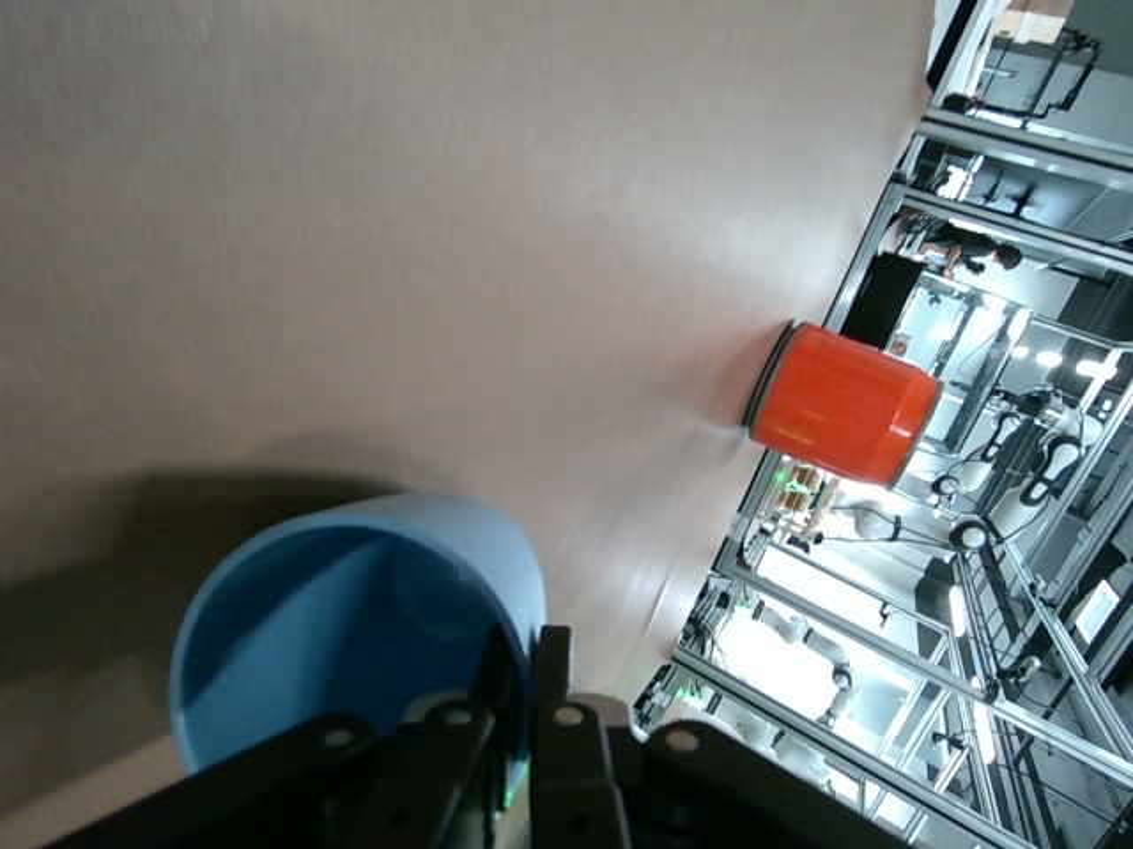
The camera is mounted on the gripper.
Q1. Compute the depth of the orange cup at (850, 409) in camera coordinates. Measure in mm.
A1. 924 millimetres.

